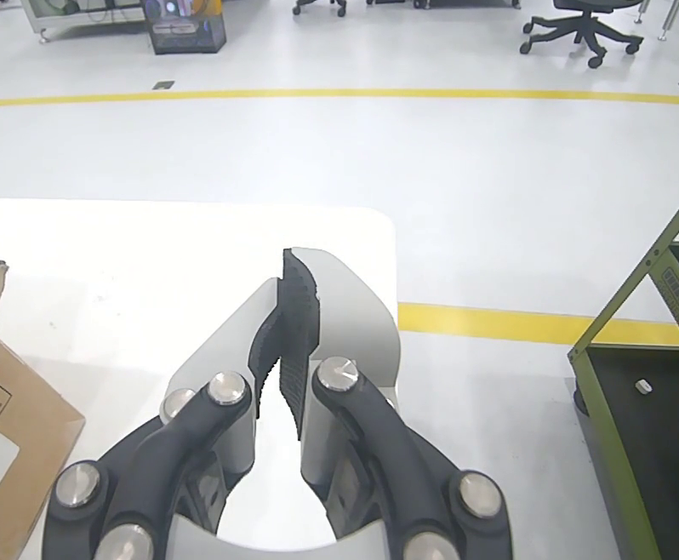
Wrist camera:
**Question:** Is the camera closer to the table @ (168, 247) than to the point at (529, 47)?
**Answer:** yep

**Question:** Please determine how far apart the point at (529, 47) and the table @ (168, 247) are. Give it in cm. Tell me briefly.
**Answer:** The distance separating the point at (529, 47) and the table @ (168, 247) is roughly 224.3 centimetres.

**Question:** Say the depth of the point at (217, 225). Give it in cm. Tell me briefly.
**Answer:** Relative to the camera, the point at (217, 225) sits at a depth of 45.8 centimetres.

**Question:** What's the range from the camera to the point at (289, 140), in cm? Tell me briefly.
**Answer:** From where the picture was taken, the point at (289, 140) is about 156.5 centimetres away.

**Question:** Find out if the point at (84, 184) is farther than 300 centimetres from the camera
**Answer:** nope

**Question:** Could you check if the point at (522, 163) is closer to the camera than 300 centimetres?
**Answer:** yep

